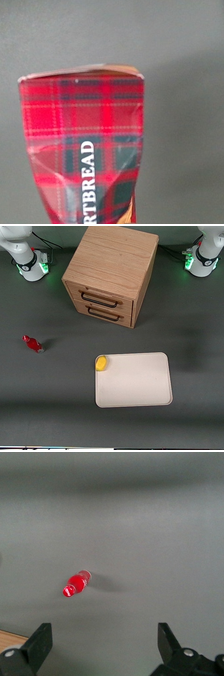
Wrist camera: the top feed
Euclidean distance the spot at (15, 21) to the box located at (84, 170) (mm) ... 371
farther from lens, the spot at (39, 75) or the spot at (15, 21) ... spot at (15, 21)
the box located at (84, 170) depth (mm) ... 87
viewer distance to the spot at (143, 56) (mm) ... 413
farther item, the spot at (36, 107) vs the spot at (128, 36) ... spot at (128, 36)
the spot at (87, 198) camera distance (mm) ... 87
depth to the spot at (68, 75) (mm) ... 87
